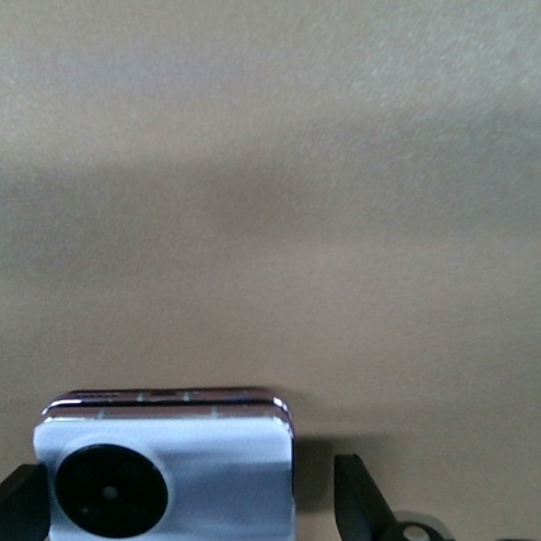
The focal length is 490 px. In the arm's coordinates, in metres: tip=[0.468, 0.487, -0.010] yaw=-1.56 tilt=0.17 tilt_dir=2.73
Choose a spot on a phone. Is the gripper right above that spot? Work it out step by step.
Phone: pixel (166, 489)
Going straight down, the gripper lands at: (191, 465)
Error right in the picture ≈ -0.004 m
Error up in the picture ≈ 0.011 m (measured in the arm's xy plane; from this camera angle, the point appears below the landing spot)
Picture right, in the arm's axes = (cos(yaw), sin(yaw)) = (cos(-1.56), sin(-1.56)) = (0.011, -1.000)
Picture up, in the arm's axes = (-sin(yaw), cos(yaw)) = (1.000, 0.011)
Move = error right × picture right + error up × picture up = -0.004 × (0.011, -1.000) + 0.011 × (1.000, 0.011) = (0.011, 0.004) m
Target = tip + move = (0.468, 0.487) + (0.011, 0.004) = (0.479, 0.491) m
Distance to move = √(0.011² + 0.004²) = 0.012 m
Lined up (within 0.02 m)? 0.012 < 0.02, so yes
